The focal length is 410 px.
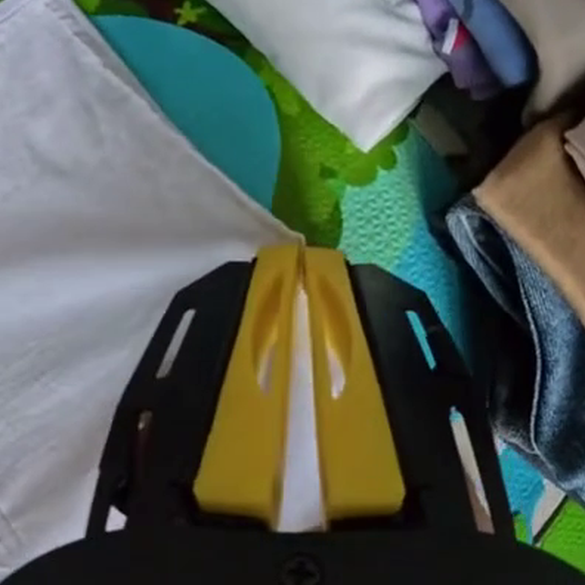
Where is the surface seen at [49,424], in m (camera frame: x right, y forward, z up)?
(-0.145, 0.220, -0.081)

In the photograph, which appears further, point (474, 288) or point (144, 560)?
point (474, 288)

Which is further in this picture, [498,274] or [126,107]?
[126,107]

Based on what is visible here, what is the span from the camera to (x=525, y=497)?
262 mm

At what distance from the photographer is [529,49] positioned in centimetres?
16.6

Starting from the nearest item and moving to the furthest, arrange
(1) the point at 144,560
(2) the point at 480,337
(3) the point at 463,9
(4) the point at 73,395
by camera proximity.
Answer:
(1) the point at 144,560, (3) the point at 463,9, (4) the point at 73,395, (2) the point at 480,337

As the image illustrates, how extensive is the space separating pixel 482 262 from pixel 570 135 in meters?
0.085

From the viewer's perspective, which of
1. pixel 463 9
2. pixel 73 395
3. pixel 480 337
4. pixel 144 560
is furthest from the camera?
pixel 480 337

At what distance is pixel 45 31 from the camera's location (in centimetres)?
25.5

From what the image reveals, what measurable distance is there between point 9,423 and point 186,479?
22.2 centimetres

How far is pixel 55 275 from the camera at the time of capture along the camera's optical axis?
236mm

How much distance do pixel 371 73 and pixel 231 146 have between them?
0.348 feet

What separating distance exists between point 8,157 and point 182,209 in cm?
13.4

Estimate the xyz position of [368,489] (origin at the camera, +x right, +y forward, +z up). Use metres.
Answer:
(0.012, 0.063, -0.032)

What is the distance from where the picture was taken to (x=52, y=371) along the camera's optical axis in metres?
0.225

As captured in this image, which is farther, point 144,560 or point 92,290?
point 92,290

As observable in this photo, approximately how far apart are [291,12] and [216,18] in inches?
3.86

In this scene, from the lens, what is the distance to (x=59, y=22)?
258mm

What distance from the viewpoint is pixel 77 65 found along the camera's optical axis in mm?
256

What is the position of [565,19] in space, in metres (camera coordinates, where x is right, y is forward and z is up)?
(0.136, 0.150, 0.132)

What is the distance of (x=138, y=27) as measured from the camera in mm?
273

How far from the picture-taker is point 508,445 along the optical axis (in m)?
0.264

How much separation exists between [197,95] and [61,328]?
184mm
